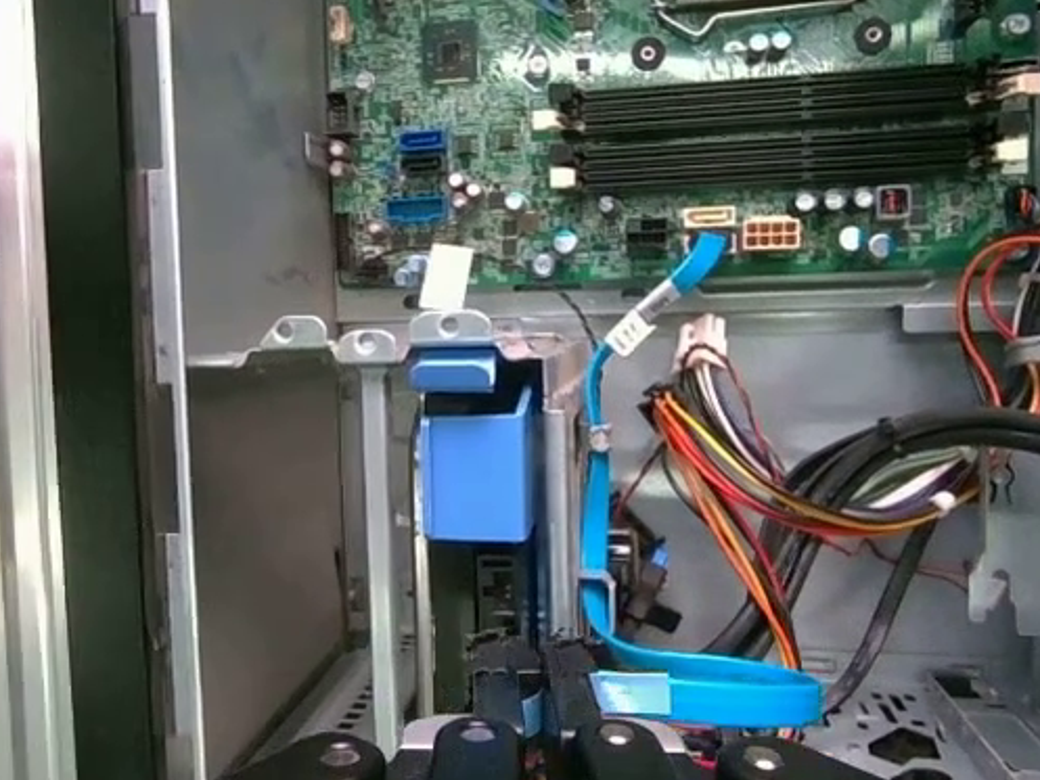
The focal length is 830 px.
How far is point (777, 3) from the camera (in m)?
0.287
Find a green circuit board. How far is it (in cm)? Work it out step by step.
Pixel: (459, 42)
Opposite edges: (329, 69), (1018, 69)
Span in pixels = 1018 − 329 = 689 px
True span ≈ 24.0 cm
Depth = focal length × true span ÷ span in pixels = 830 × 24.0 ÷ 689 = 28.9 cm
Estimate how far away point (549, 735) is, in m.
0.132
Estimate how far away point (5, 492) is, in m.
0.386
